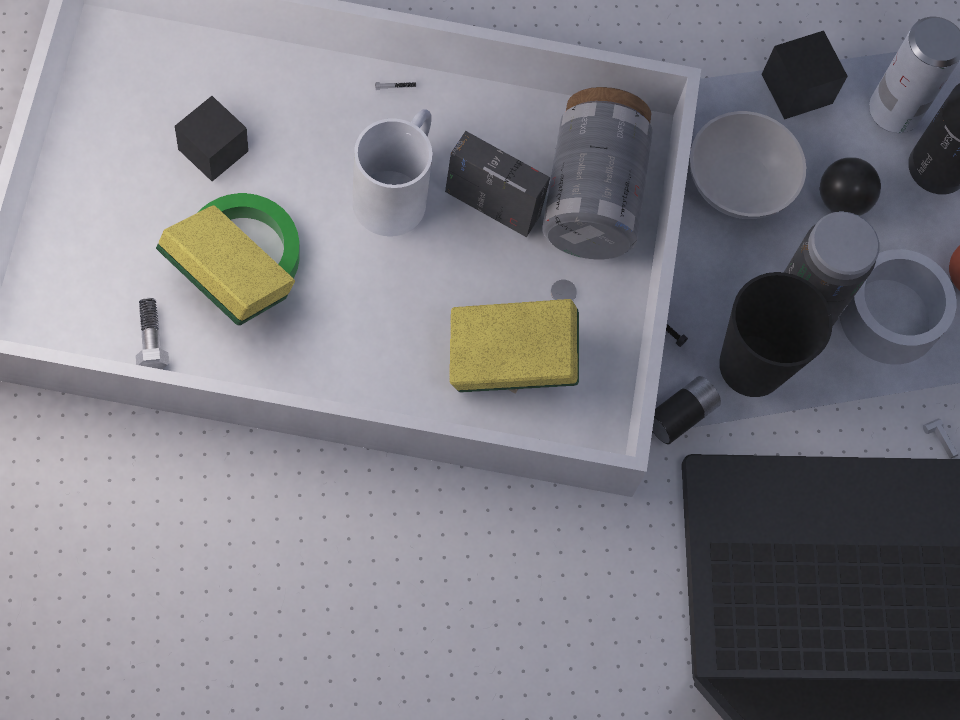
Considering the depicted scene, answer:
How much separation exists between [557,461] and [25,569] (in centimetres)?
46.1

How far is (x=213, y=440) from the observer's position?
1.55m

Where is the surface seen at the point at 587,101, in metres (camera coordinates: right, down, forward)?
(0.099, -0.237, 1.622)

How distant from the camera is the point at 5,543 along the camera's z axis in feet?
4.94

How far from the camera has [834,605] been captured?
1.54m

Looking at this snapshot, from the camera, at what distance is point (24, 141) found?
1572mm

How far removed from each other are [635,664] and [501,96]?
0.56 meters

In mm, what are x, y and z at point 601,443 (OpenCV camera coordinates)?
(109, 75, 1581)

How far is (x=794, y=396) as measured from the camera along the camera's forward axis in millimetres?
1617

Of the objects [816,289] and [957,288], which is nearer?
[816,289]

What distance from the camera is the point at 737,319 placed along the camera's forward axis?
62.21 inches

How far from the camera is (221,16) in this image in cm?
167.8

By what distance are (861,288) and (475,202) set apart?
1.189 ft

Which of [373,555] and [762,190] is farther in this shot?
[762,190]

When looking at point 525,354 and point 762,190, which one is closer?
point 525,354

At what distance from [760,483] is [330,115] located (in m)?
0.53

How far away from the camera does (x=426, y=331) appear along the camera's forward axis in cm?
160.5
